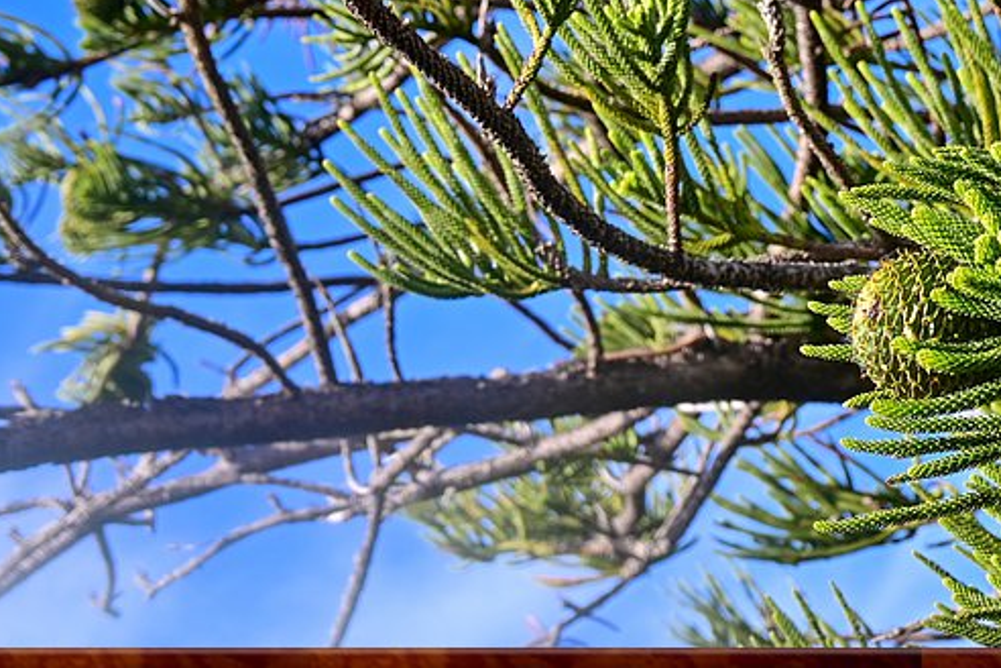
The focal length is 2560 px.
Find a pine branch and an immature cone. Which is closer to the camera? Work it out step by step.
Pine branch: pixel (314, 416), depth ≈ 185.7 cm
Immature cone: pixel (902, 318), depth ≈ 118.5 cm
Compare the depths: 118.5 < 185.7
Answer: immature cone
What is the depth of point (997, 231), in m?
1.11
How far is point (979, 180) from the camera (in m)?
1.14
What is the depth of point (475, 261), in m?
1.43
